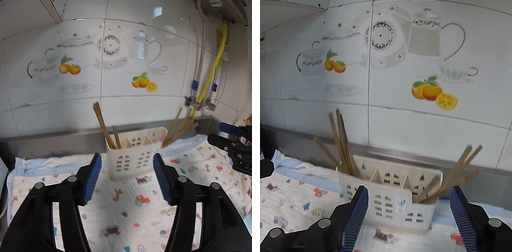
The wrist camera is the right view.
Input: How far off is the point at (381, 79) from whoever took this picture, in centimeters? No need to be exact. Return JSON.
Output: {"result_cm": 38}
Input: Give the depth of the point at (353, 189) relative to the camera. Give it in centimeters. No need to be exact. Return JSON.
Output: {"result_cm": 32}
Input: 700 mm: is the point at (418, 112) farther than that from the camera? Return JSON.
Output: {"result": false}
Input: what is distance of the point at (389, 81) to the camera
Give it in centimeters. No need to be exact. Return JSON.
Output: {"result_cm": 38}
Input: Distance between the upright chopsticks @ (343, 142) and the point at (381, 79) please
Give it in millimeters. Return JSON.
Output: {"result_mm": 159}
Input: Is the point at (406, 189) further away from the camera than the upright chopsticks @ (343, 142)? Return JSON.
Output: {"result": false}
